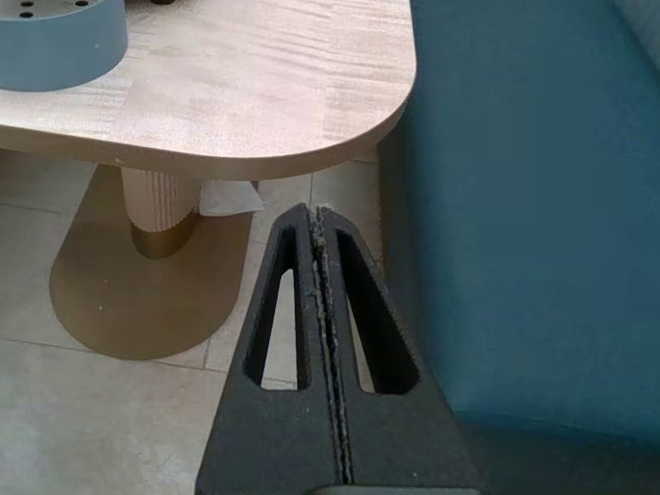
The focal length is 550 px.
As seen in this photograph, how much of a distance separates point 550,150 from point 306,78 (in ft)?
2.014

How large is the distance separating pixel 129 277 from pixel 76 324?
14.6 cm

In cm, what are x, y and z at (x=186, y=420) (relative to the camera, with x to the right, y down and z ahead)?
(-25.6, 30.9, 95.3)

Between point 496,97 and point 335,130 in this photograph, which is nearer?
point 335,130

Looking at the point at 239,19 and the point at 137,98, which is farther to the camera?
the point at 239,19

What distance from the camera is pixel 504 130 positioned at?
910 mm

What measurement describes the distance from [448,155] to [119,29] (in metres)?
0.586

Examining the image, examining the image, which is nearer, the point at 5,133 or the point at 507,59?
the point at 5,133

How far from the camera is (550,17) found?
3.901 ft

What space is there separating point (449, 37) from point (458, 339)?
65.8 centimetres

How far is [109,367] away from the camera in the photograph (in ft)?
3.205

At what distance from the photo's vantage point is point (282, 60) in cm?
40.4

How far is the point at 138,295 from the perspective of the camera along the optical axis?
1.081 metres

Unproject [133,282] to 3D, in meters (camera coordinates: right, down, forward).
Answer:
(-0.408, 0.072, 1.099)

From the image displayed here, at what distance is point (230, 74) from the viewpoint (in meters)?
0.383

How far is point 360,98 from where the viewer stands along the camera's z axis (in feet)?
1.278

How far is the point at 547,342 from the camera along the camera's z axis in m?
0.661

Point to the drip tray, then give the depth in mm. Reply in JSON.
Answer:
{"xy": [27, 35], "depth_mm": 307}
